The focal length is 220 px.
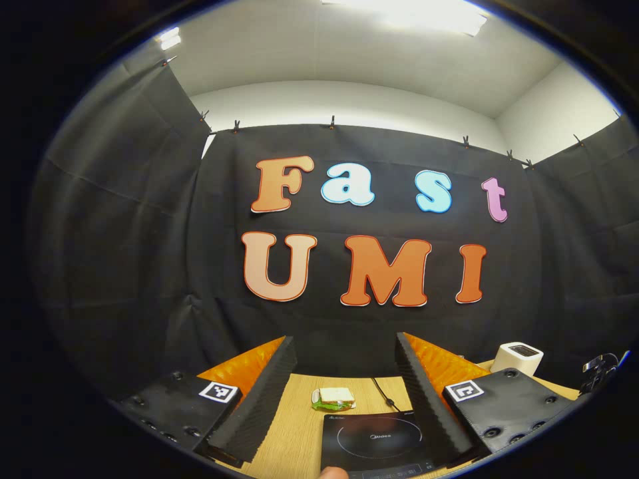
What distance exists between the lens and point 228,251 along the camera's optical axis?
80.6cm

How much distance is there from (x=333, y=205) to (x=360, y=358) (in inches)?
26.98

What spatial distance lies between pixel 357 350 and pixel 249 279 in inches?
20.27

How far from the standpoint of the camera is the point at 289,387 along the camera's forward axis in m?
0.573

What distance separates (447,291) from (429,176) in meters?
0.540

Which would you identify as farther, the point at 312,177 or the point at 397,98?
the point at 397,98

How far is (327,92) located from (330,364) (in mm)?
2343

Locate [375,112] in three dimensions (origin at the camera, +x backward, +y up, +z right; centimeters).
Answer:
(-152.4, 128.0, 45.8)

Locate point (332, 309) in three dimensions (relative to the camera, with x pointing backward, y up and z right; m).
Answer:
(-0.720, -0.281, 0.043)

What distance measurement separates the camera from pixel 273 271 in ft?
2.515

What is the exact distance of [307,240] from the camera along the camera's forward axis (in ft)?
2.493

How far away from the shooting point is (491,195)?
726mm

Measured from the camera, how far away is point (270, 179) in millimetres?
843

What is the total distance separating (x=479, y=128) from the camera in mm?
1481

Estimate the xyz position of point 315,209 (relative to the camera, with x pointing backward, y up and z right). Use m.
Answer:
(-0.790, 0.129, -0.017)

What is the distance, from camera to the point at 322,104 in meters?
1.561

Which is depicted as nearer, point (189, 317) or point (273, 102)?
point (189, 317)

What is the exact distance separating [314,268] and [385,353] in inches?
18.68

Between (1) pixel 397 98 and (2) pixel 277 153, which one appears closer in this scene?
(2) pixel 277 153

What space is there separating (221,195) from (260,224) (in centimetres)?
24.2

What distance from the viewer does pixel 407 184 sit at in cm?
77.1
